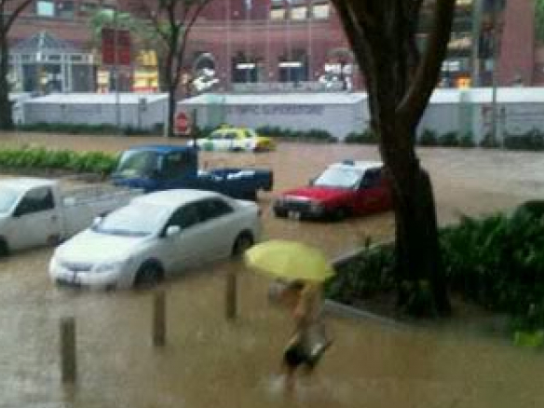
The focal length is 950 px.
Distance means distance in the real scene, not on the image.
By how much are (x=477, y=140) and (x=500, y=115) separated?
1.43m

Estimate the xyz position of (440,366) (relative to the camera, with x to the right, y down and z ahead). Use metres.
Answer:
(1.89, 1.82, 10.76)

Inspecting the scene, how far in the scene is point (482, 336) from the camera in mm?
11943

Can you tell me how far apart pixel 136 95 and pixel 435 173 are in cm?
2595

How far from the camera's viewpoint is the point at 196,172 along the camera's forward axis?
22.5 m

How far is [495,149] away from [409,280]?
26.6m

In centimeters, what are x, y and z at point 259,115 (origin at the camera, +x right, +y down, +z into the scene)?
(-62, -431, 4659)

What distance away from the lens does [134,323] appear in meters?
12.6

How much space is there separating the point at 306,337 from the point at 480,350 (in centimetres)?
318

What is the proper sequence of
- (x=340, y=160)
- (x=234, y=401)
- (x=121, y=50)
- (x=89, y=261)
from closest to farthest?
1. (x=234, y=401)
2. (x=89, y=261)
3. (x=340, y=160)
4. (x=121, y=50)

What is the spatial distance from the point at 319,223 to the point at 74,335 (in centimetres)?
1148

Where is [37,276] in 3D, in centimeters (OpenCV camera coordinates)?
(-388, 120, 1574)

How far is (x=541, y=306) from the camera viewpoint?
40.4ft

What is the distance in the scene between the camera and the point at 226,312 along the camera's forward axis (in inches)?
502

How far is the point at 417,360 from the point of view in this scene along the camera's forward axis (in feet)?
36.1

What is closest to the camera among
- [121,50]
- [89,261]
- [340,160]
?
[89,261]

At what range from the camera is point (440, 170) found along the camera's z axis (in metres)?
30.7

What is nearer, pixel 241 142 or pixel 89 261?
pixel 89 261

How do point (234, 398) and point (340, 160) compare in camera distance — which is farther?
point (340, 160)

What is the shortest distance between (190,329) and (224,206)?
183 inches

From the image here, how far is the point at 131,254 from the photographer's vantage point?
14346 millimetres

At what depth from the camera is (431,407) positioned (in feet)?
30.3

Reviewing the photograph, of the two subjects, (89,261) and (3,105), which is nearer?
(89,261)
